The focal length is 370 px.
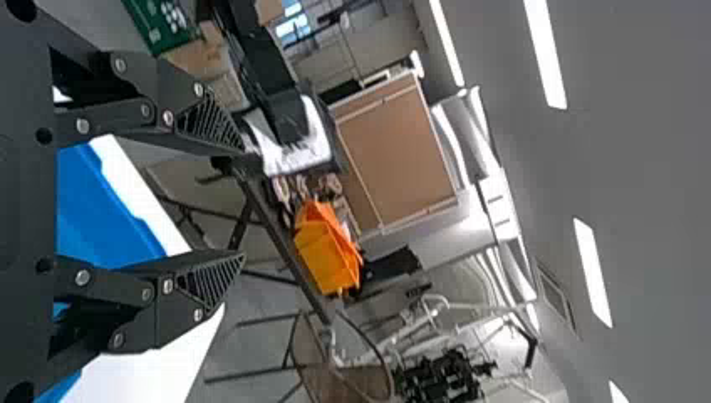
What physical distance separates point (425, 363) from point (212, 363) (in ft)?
5.443

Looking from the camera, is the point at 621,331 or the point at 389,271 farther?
the point at 389,271

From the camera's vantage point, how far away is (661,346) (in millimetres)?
2963

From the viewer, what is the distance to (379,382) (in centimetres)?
196.5

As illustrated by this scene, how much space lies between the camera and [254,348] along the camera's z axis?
2301 mm

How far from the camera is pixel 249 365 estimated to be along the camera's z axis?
217.3 cm

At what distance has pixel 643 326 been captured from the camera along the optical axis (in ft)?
10.115

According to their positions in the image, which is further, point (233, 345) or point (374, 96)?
point (374, 96)

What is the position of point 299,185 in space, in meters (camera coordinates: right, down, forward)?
(-0.295, -0.070, 1.760)

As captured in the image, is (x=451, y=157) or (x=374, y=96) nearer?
(x=374, y=96)

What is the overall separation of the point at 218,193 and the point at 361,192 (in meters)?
1.719

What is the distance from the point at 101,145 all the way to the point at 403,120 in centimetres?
306.2

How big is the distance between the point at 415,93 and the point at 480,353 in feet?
7.790

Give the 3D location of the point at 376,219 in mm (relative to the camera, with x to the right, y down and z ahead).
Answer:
(161, 192, 3687)

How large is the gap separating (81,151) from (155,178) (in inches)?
70.19

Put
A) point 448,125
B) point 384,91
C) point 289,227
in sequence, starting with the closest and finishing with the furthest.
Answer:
point 289,227 → point 384,91 → point 448,125

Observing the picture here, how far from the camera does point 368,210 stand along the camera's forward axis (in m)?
3.659

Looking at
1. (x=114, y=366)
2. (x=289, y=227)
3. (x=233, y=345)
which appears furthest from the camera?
(x=233, y=345)

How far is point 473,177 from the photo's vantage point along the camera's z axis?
3.986 meters

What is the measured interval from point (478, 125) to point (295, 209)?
290.9 centimetres

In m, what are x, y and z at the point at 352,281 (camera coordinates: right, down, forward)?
(-0.030, 0.323, 1.450)

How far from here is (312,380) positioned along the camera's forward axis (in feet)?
5.711

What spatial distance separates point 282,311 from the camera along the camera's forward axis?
288.4 centimetres
